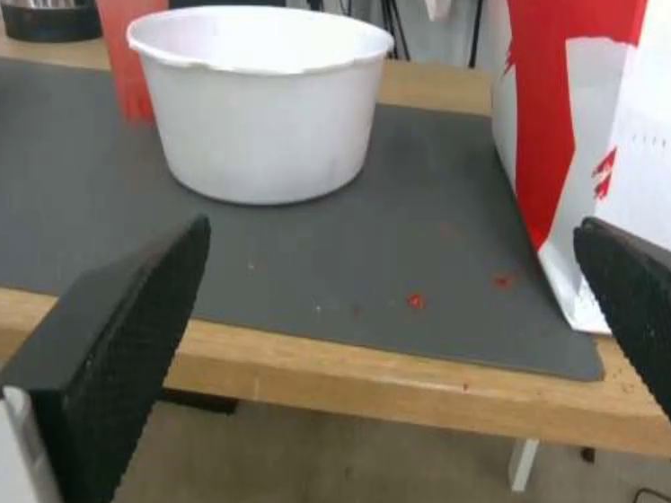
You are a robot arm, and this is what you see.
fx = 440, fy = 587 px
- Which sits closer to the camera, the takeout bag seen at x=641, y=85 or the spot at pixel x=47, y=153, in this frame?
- From the camera's viewpoint, the closer of the takeout bag seen at x=641, y=85 and the spot at pixel x=47, y=153 is the takeout bag seen at x=641, y=85.
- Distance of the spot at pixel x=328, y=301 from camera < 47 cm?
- Yes.
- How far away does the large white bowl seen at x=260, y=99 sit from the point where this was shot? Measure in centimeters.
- Measured from the camera, the large white bowl seen at x=260, y=99 is 31.4 cm away.
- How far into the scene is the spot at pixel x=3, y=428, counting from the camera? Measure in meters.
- The z-distance from the camera to the spot at pixel x=3, y=428 is 0.064 m.
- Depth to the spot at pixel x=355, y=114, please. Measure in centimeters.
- The z-distance from the camera to the spot at pixel x=355, y=114 is 36.3 cm.
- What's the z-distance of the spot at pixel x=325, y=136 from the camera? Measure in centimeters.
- The distance from the camera to the spot at pixel x=325, y=136 is 35.0 cm.
